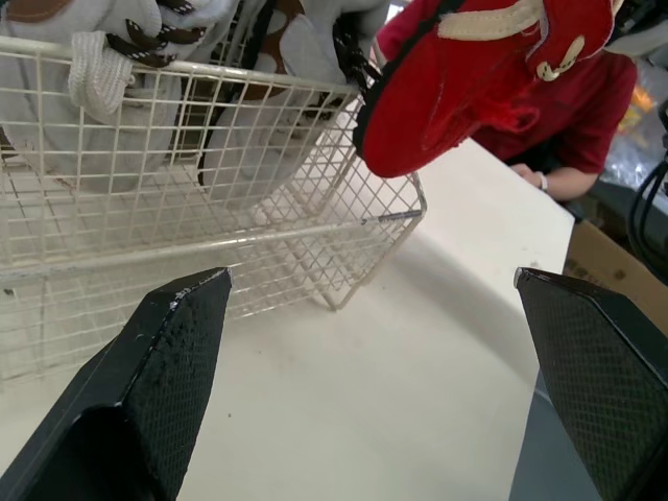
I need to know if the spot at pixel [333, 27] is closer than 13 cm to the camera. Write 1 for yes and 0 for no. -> 0
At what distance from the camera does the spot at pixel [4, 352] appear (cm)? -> About 18.2 cm
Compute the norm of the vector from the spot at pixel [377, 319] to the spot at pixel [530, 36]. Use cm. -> About 20.9 cm
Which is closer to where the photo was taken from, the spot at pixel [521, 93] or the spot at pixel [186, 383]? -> The spot at pixel [186, 383]
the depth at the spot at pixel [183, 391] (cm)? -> About 7.1 cm
